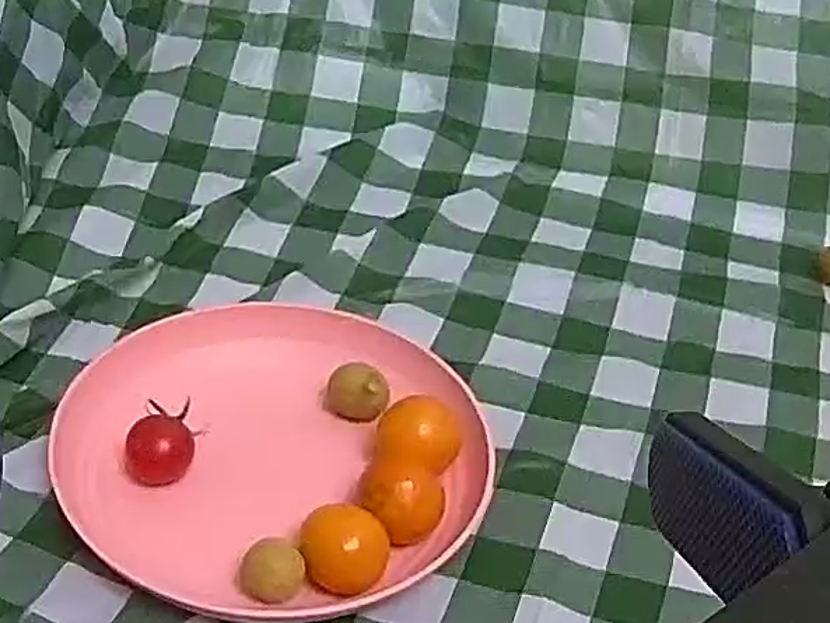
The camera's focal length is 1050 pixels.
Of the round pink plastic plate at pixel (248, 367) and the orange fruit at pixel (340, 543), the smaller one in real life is the orange fruit.
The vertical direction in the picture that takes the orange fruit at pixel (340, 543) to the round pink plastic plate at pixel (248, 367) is up.
